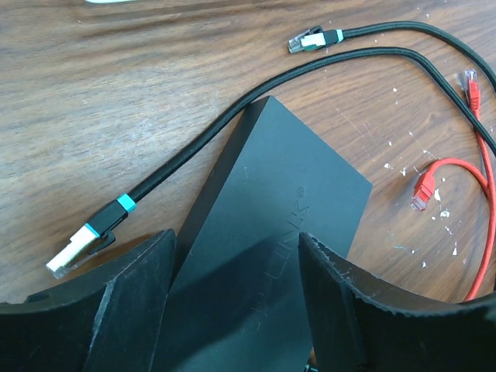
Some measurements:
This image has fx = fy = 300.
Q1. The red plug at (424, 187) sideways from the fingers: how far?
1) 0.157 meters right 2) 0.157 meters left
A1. 1)

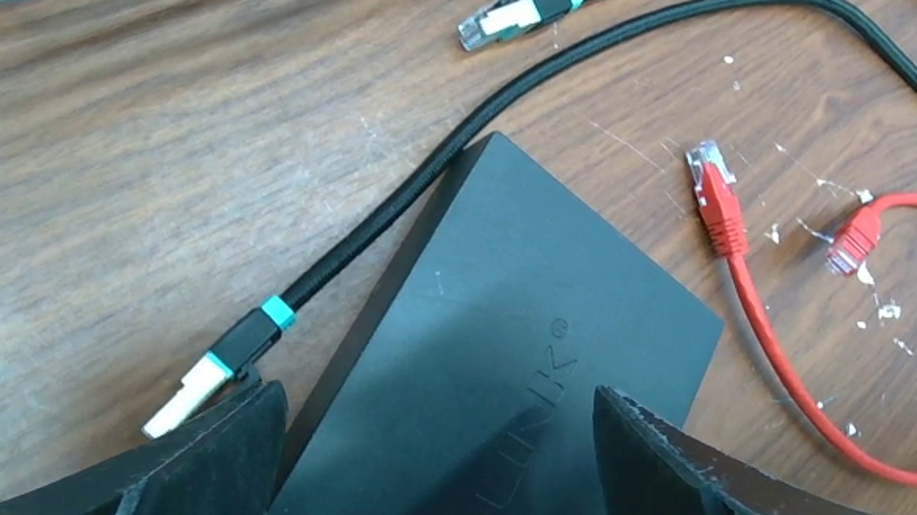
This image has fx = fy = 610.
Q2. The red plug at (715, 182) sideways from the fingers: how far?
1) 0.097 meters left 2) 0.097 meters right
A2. 2)

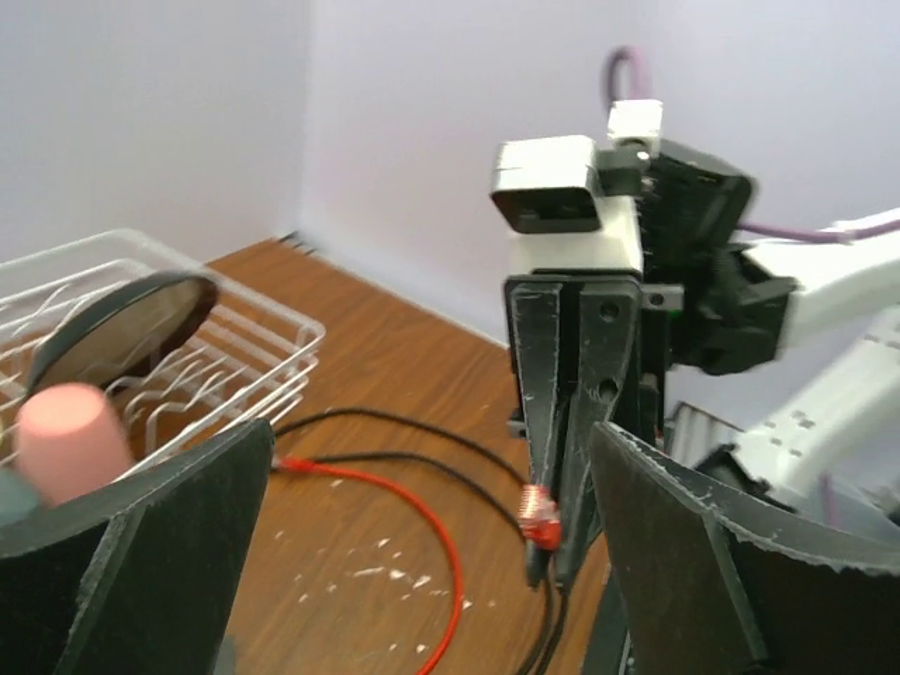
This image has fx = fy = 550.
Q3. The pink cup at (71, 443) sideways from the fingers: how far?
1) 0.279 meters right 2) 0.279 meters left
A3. 2)

